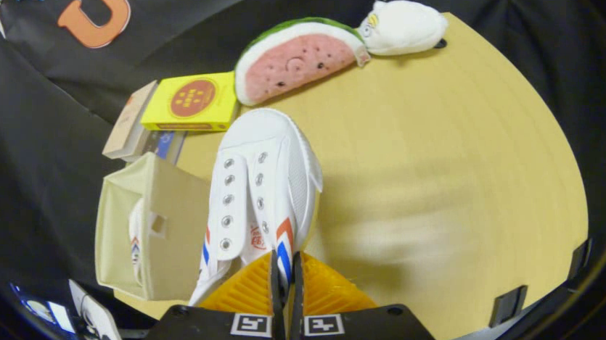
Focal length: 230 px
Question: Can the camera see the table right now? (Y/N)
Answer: Y

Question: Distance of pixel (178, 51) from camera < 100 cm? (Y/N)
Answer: Y

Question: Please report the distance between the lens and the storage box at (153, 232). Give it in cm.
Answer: about 27.5 cm

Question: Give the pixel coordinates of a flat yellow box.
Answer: (190, 101)

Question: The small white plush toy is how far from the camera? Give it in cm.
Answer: about 33.0 cm

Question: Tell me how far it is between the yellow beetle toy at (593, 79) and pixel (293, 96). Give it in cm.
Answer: can't see any yellow beetle toy

